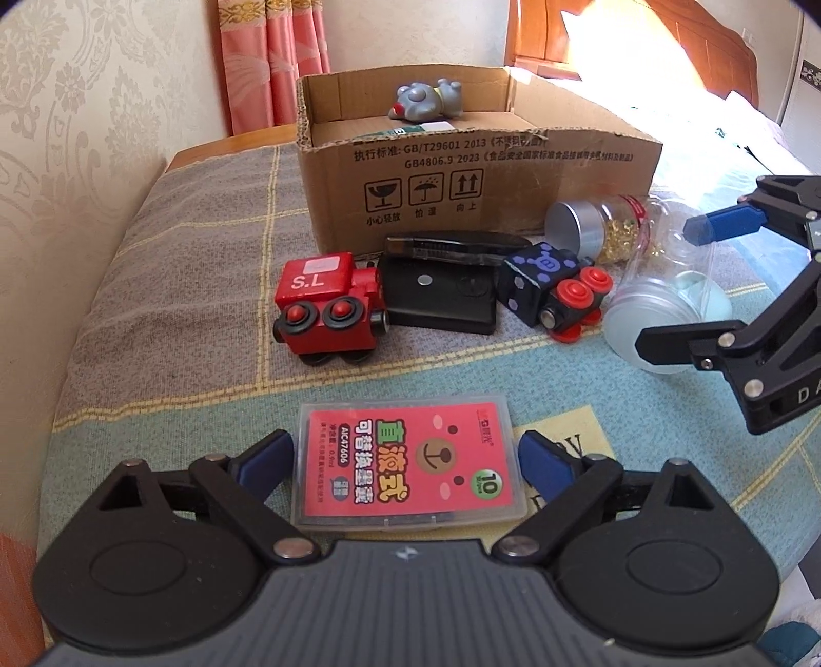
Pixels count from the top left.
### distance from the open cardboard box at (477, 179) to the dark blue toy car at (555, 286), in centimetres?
~7.6 centimetres.

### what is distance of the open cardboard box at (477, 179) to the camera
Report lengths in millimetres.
~201 millimetres.

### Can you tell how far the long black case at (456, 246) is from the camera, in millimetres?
~199 millimetres.

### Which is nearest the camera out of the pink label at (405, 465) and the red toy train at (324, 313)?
The pink label.

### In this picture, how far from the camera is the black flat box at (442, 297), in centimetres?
~19.8 centimetres.

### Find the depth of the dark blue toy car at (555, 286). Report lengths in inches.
~7.1 inches.

